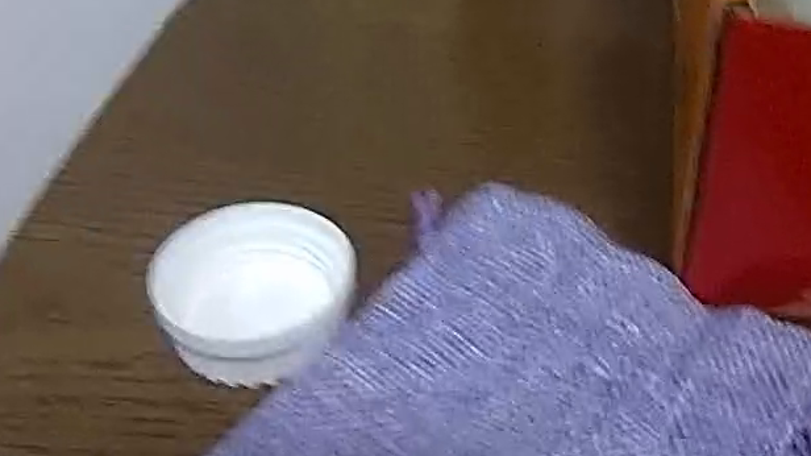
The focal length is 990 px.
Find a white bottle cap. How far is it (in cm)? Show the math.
Position in the image: (253, 284)
Edge pixels: (171, 341), (343, 233)
Apparent size = √((343 - 171)² + (341 - 233)²) = 203 px
Actual size ≈ 4.2 cm
Distance = focal length × actual size / apparent size = 990 × 4.2 / 203 = 20.5 cm
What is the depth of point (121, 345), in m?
0.199
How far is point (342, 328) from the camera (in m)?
0.194
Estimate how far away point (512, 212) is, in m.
0.208
